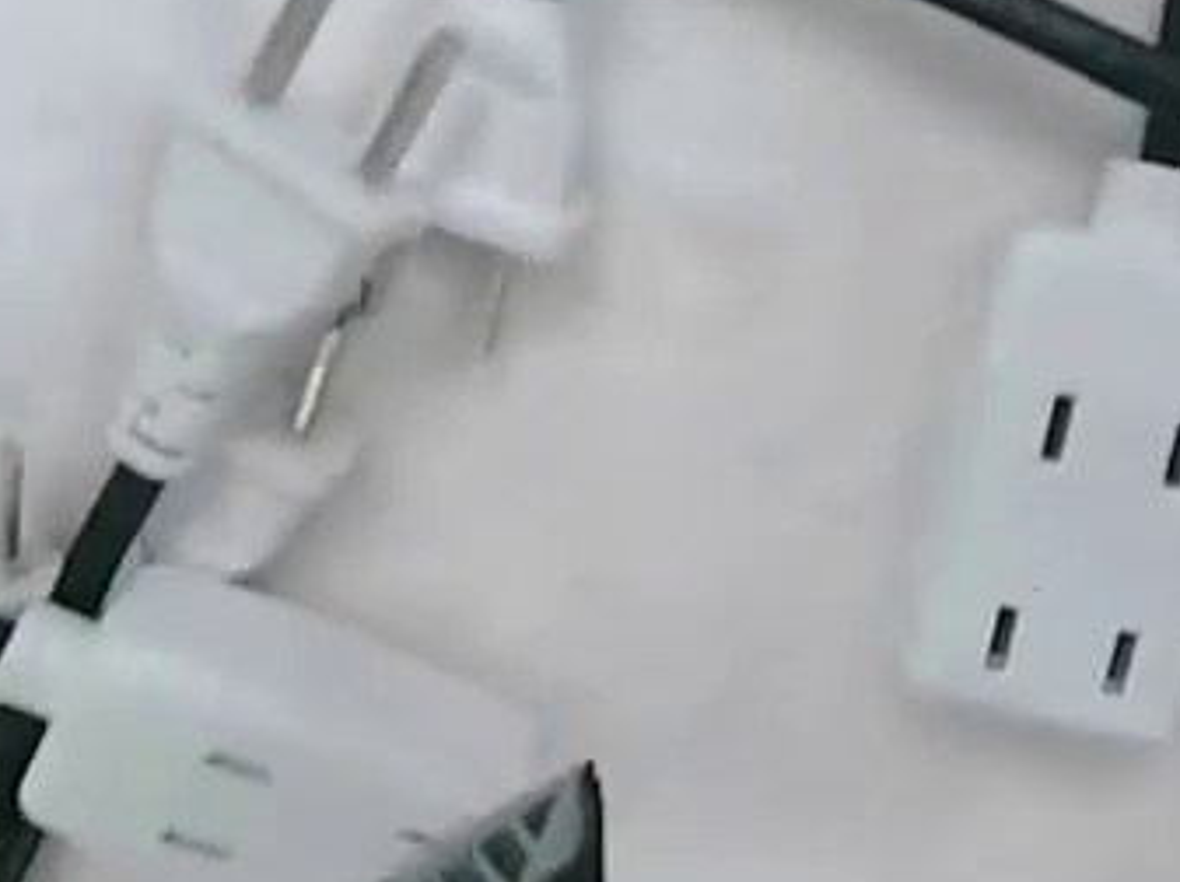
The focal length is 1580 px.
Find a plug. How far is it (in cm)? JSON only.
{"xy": [1122, 393], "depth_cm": 16.6}
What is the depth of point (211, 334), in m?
0.170
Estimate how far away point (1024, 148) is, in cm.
16.4
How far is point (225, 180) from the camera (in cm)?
16.8
